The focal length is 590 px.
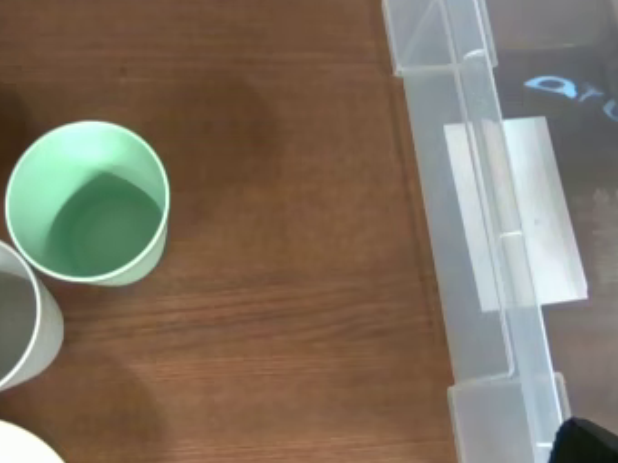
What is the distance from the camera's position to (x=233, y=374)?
0.342 meters

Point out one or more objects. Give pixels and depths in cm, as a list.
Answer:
- green cup [88, 204]: 34.6 cm

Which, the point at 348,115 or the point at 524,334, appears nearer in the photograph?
the point at 524,334

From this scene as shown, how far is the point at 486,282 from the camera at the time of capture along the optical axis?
0.968 feet

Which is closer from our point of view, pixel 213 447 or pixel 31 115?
pixel 213 447

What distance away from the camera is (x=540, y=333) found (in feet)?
0.737

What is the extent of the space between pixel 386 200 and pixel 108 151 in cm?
17.5

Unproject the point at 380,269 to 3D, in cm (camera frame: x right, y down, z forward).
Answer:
(4.4, 2.4, 37.1)

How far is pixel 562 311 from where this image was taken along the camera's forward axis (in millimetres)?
379

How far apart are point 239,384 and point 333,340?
0.062 metres

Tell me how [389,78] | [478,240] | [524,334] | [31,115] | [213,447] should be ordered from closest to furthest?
[524,334]
[478,240]
[213,447]
[31,115]
[389,78]

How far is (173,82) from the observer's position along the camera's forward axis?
38.5 centimetres

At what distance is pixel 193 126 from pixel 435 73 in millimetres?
153

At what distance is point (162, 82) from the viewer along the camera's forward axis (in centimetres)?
38.4

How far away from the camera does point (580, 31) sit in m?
0.435

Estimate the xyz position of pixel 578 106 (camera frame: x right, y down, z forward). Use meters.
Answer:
(0.185, -0.086, 0.418)

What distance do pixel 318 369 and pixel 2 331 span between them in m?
0.185

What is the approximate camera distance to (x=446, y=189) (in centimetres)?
34.6
